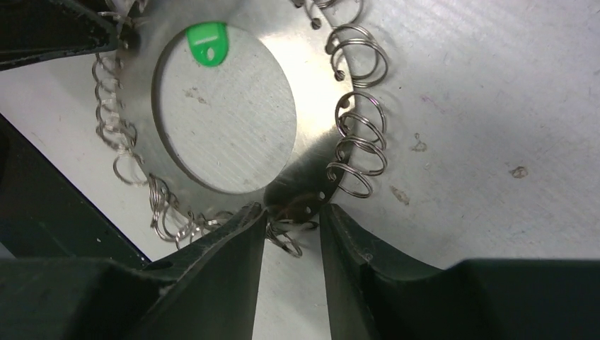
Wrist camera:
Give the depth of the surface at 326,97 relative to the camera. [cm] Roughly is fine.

Around 14 cm

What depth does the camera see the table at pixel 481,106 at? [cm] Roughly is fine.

Around 11 cm

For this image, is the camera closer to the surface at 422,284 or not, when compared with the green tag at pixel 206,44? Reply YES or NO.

YES

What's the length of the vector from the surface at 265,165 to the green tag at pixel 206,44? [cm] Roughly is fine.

Around 7 cm

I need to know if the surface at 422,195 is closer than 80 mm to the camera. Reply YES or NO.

NO

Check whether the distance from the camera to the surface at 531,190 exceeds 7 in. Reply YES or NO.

NO

